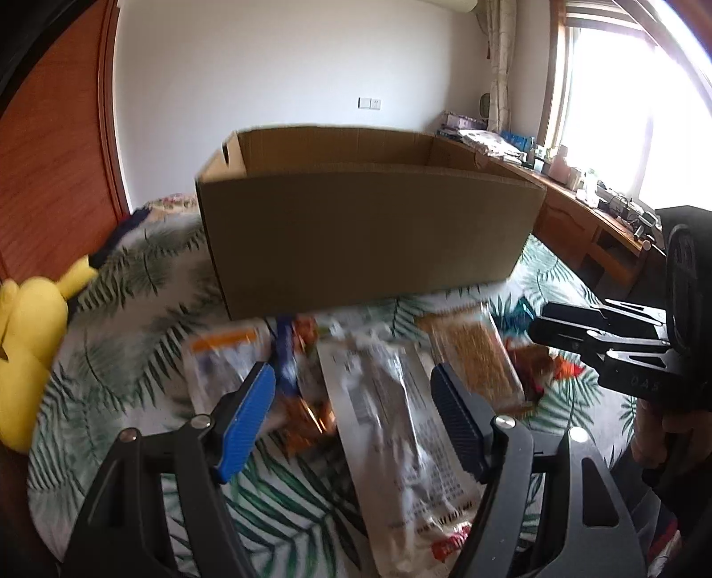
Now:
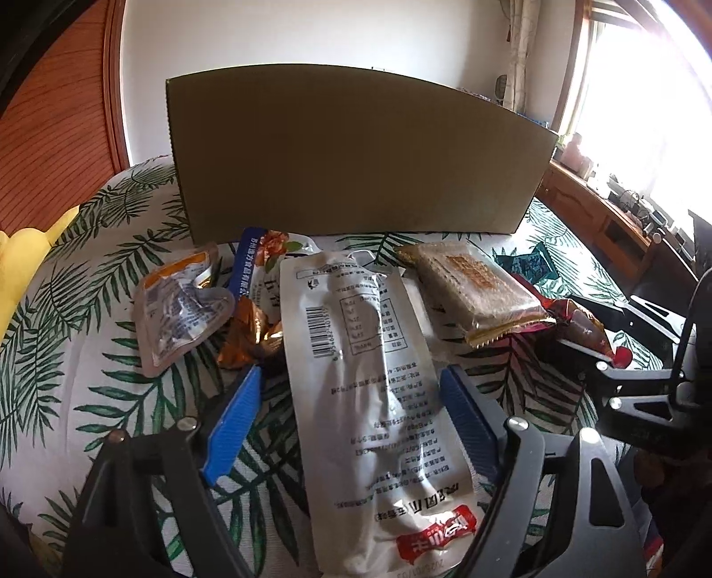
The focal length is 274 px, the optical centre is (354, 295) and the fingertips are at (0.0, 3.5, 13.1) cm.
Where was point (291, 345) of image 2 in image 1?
[341, 418]
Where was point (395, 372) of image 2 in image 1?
[419, 428]
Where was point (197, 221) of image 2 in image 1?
[234, 304]
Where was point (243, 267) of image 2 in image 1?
[286, 354]
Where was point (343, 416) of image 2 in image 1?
[386, 465]
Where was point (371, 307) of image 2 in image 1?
[397, 382]
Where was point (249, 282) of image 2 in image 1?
[295, 369]
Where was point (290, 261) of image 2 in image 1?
[325, 346]
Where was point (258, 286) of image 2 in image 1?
[303, 372]
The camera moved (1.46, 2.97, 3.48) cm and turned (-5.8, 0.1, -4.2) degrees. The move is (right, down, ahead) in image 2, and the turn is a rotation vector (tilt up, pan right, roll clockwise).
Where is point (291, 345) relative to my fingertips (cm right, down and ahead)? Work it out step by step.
Same point in image 1: (341, 418)
Lens distortion: small
Corrected for the turn = (341, 418) rotated by (5.8, -0.1, 4.2) degrees = (333, 385)
Shift in x = 333 - 291 = 42 px
Pixels from centre = 333 - 354 = -21 px
Depth = (focal length · move right - pixels from centre · move ahead) / shift = (274 · 1.46 - (-21) · 3.48) / 42 = (400.04 - (-73.08)) / 42 = 473.12 / 42 = 11.3 cm
Right of the camera = (x - centre x) · depth / focal length = (291 - 354) · 11.3 / 274 = -2.6 cm
Down from the camera = (y - centre y) · depth / focal length = (345 - 295) · 11.3 / 274 = 2.1 cm
Offset = (right, down, depth) - fingertips = (-2.6, 2.1, 11.3) - (0.0, 3.5, 13.1) = (-2.6, -1.4, -1.8) cm
Between the fingers? maybe
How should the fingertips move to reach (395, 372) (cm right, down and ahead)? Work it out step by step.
Same point in image 1: (419, 428)
Lens distortion: too large to triangulate
Depth by eye ≈ 11.2 cm
Right of the camera ≈ 1.8 cm
Down from the camera ≈ 3.3 cm
Offset = (right, down, depth) - fingertips = (1.8, 3.3, 11.2) - (0.0, 3.5, 13.1) = (1.8, -0.2, -1.9) cm
Between the fingers? yes
